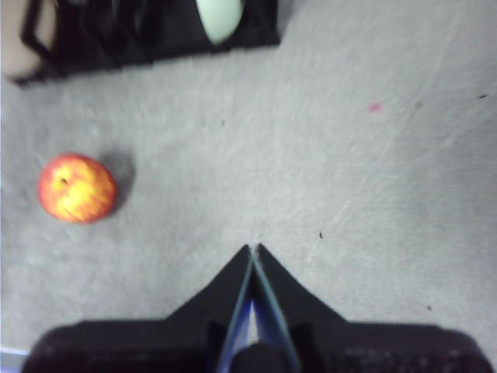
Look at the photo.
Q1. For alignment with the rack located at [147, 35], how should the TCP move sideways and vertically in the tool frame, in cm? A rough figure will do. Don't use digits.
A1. Left: thirteen centimetres, then up: nine centimetres

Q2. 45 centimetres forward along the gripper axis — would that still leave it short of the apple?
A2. No

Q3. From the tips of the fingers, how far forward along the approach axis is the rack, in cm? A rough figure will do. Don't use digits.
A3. Thirty-seven centimetres

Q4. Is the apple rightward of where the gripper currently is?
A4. No

